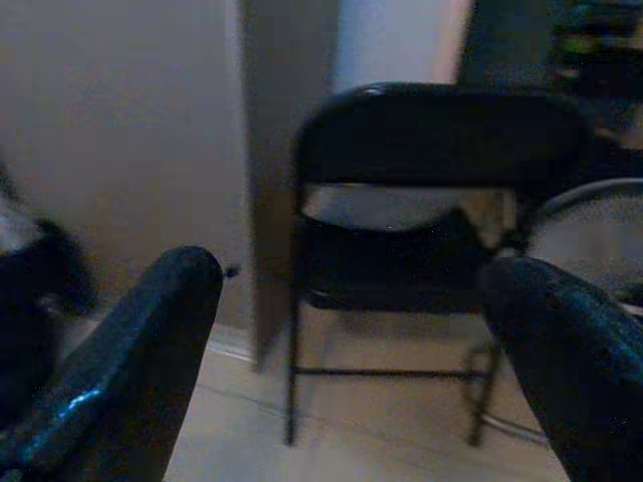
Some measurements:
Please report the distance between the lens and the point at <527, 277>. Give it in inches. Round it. 3 in.
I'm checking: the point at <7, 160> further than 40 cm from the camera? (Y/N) Y.
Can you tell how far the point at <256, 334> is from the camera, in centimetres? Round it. 96 cm.
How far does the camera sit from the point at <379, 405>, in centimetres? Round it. 94 cm.
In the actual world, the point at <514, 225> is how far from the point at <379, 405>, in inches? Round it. 20 in.
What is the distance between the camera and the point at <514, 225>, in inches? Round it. 29 in.
